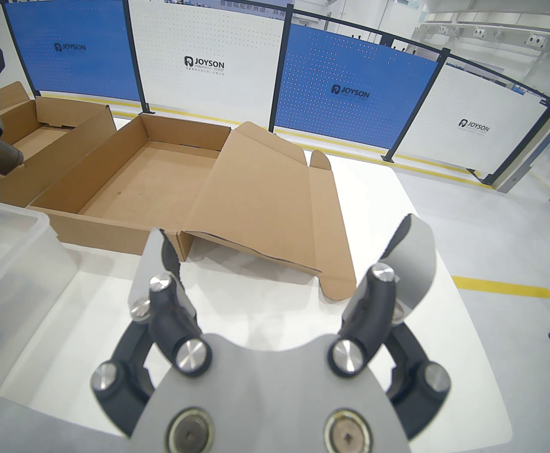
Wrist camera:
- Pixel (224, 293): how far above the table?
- Its height is 0.0 cm.
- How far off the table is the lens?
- It's 28.3 cm up.
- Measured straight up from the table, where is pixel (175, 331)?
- It's 20.3 cm up.
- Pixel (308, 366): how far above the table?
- Its height is 21.5 cm.
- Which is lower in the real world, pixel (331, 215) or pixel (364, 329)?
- Pixel (331, 215) is lower.
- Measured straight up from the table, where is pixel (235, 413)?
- It's 21.3 cm up.
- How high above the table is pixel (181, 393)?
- It's 21.1 cm up.
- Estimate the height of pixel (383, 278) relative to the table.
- Its height is 21.7 cm.
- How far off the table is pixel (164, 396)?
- It's 21.0 cm up.
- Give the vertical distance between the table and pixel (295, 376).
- It's 21.5 cm up.
